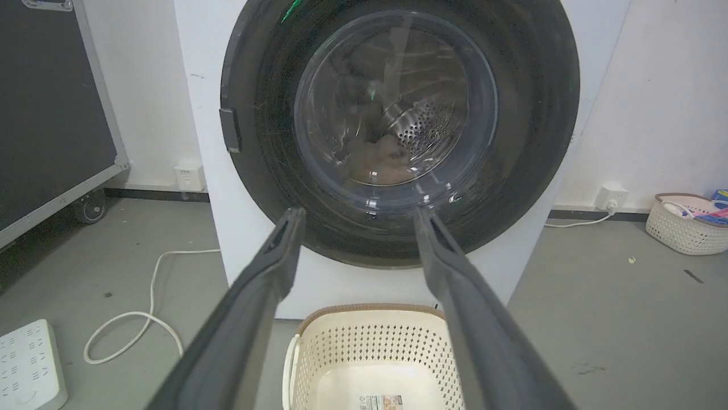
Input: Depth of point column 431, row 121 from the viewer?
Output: Point column 431, row 121 sits about 46.0 cm away.
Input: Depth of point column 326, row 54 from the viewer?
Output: Point column 326, row 54 sits about 39.7 cm away.
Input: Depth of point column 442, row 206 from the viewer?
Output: Point column 442, row 206 sits about 47.2 cm away.
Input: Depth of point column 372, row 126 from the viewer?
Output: Point column 372, row 126 sits about 47.1 cm away.
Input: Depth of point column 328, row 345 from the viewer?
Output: Point column 328, row 345 sits about 54.7 cm away.
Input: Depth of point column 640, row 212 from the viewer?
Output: Point column 640, row 212 sits about 113.2 cm away.
